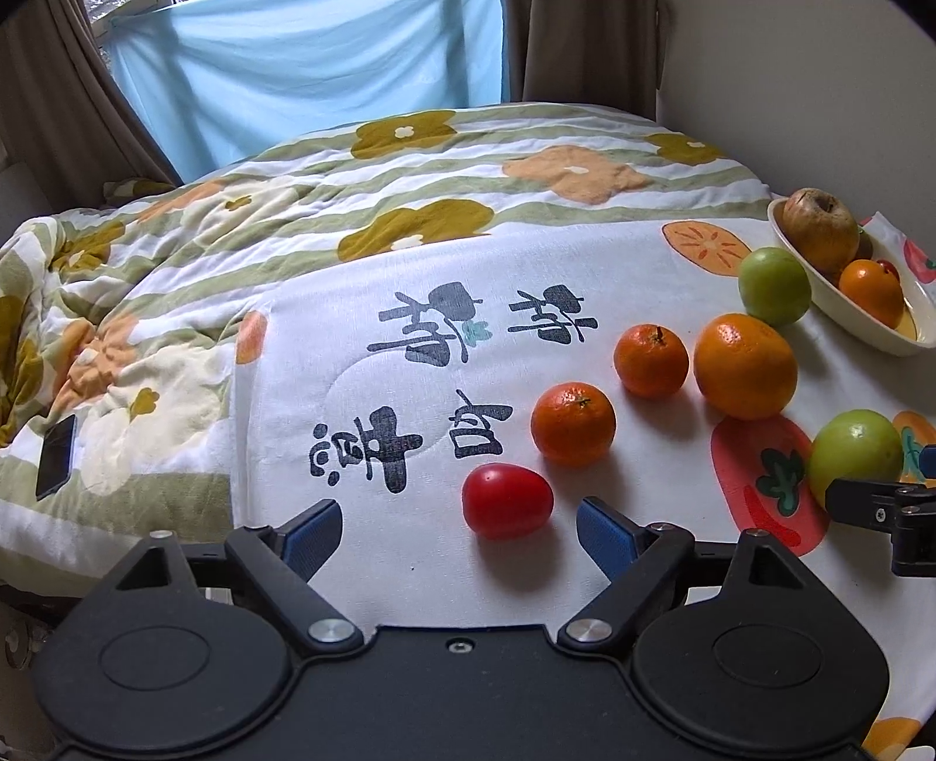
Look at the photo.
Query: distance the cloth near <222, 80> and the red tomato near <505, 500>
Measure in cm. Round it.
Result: 157cm
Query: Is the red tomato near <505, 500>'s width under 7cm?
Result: Yes
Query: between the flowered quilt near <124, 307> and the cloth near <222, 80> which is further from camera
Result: The cloth
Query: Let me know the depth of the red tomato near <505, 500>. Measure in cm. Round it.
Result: 16cm
